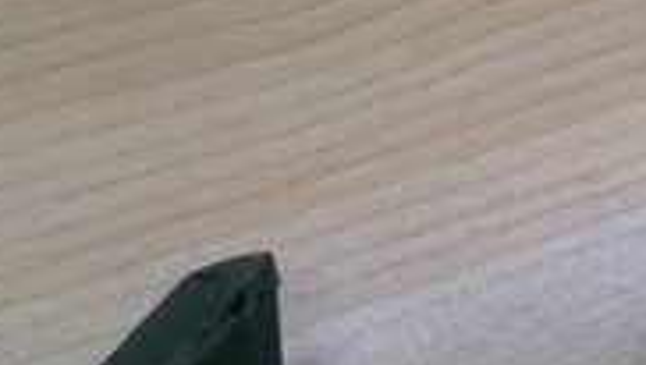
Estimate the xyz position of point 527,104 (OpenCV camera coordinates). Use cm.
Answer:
(3.5, -1.4, 13.1)

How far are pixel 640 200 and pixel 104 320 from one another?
0.084 metres

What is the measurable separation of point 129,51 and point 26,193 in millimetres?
33

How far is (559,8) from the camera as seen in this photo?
144 millimetres

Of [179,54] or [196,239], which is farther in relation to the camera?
[179,54]

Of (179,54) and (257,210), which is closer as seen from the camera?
(257,210)

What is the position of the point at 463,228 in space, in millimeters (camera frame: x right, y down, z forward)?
(22, 7, 118)

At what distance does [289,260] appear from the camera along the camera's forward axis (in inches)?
4.69

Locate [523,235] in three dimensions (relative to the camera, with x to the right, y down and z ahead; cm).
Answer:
(3.1, 0.8, 11.6)

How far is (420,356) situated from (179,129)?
0.192 ft

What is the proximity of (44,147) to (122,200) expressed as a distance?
0.019m

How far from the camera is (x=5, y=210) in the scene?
0.429 feet

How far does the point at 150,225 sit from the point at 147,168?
11 millimetres

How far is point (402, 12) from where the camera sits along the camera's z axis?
5.82 inches

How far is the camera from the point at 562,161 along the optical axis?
0.405 ft

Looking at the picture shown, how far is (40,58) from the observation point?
15.0cm

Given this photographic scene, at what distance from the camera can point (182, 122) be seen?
0.452 ft

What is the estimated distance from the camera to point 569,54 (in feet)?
0.449

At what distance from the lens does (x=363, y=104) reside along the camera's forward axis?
0.445 feet

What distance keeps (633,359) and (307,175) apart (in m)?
0.059

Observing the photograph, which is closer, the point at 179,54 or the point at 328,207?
the point at 328,207
